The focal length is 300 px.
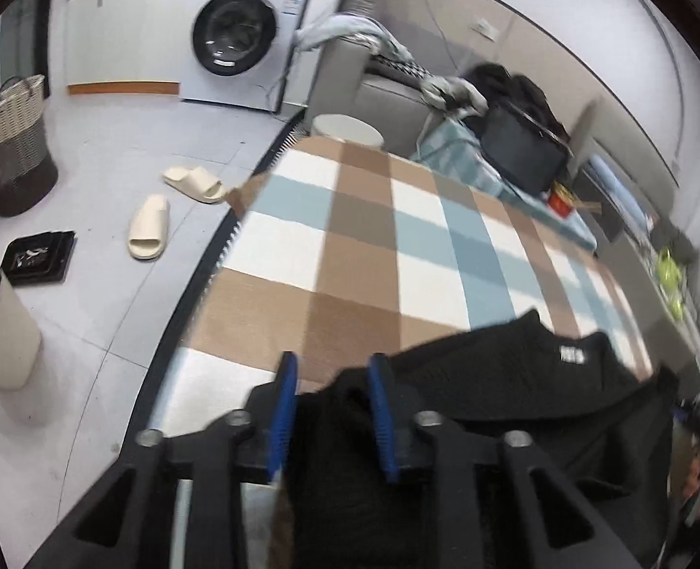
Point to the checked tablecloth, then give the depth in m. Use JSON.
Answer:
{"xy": [366, 249], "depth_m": 0.282}

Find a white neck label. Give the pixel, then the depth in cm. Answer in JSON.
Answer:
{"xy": [572, 354], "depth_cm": 26.6}

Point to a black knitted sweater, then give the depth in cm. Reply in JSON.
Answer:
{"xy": [511, 382], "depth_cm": 20.4}

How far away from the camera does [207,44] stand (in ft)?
3.732

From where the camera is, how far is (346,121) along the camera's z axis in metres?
1.125

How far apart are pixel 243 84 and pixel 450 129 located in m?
1.215

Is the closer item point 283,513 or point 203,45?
point 283,513

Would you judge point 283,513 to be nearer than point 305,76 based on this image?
Yes

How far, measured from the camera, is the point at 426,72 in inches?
49.36

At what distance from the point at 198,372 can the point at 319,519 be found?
0.369 ft

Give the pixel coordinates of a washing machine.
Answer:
[237,30]

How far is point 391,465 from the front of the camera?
6.7 cm

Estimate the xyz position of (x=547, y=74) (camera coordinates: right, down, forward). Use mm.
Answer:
(1699, -1767, 1662)

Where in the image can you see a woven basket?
(15, 147)

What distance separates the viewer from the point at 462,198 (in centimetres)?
42.1

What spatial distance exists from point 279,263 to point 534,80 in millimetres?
2772

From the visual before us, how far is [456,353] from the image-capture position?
21.5 centimetres

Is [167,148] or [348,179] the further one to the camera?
[167,148]

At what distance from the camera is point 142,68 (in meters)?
1.324

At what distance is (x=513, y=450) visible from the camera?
6.2cm

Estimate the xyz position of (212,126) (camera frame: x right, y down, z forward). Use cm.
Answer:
(-76.3, -89.8, 140.5)

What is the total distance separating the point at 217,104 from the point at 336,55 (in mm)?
995
